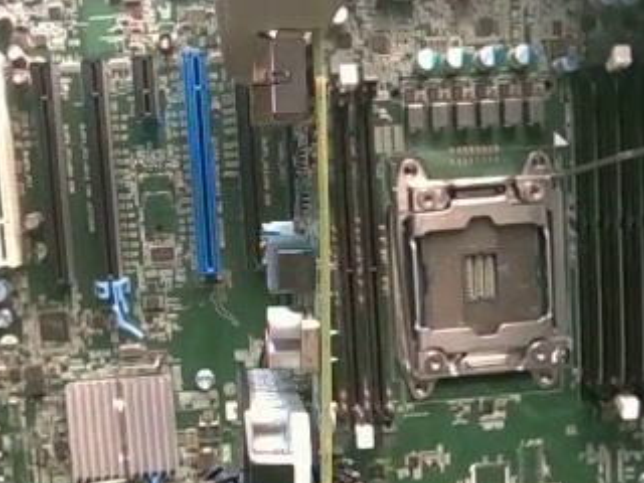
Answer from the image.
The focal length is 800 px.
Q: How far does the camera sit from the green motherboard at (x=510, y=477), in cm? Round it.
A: I'd say 36 centimeters.
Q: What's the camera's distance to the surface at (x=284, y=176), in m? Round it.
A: Looks like 0.33 meters.
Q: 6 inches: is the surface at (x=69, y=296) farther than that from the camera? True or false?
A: true
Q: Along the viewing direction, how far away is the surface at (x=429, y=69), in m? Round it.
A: I'd say 0.34 meters.
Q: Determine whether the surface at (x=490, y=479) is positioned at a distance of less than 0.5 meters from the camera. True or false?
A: true
